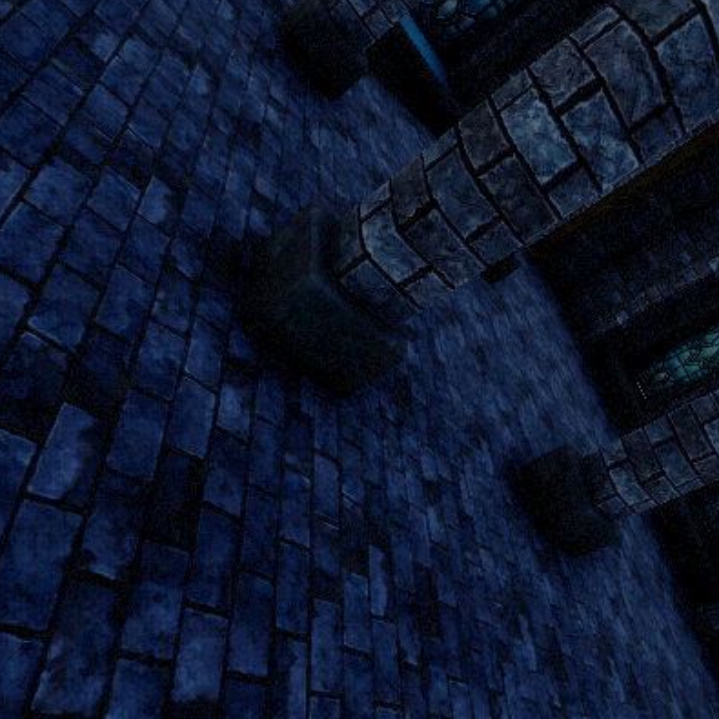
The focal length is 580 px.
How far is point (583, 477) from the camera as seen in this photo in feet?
15.3

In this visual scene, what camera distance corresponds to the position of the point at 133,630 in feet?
5.95

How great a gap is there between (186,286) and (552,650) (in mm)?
3281

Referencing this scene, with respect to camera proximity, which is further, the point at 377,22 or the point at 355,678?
the point at 377,22

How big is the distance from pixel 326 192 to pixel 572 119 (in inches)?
110

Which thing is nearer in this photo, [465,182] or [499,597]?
[465,182]

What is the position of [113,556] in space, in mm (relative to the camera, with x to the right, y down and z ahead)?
(-742, 617, 1900)

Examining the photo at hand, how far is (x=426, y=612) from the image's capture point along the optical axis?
2.93 m

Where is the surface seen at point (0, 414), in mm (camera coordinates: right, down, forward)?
(-1039, 173, 1901)

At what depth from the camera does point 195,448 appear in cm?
238

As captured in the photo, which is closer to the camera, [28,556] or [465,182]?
[28,556]

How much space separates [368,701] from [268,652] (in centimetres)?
54

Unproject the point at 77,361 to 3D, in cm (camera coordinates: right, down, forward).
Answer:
(-96, 2, 220)

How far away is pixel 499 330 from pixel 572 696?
4292 millimetres

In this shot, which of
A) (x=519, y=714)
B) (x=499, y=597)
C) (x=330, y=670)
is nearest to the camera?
(x=330, y=670)

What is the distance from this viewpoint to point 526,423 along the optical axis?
235 inches

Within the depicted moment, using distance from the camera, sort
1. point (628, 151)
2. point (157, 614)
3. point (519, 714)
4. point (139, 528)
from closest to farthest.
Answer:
1. point (157, 614)
2. point (139, 528)
3. point (628, 151)
4. point (519, 714)

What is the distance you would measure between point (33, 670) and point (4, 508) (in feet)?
1.45

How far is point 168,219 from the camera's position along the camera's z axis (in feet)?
10.0

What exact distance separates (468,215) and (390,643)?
6.50ft

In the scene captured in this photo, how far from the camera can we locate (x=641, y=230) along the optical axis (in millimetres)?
11624

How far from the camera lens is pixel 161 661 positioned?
182 centimetres

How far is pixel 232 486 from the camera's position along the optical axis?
2.41 metres
